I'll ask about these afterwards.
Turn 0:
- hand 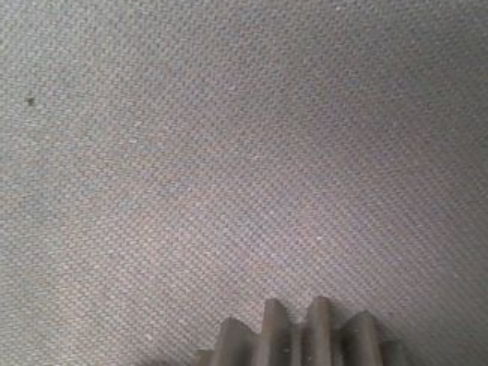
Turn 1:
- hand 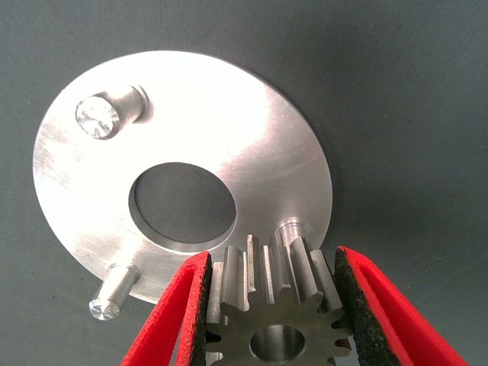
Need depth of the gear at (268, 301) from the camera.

2.9 inches.

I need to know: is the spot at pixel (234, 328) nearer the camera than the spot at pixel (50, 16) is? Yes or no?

Yes.

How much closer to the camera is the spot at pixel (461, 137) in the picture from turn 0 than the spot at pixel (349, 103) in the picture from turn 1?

1.1 inches.

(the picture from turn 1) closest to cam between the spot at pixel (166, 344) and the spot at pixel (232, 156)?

The spot at pixel (166, 344).

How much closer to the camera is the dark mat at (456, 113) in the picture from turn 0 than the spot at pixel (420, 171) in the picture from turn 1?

1.7 inches.

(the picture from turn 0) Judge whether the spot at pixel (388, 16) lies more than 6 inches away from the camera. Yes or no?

No.

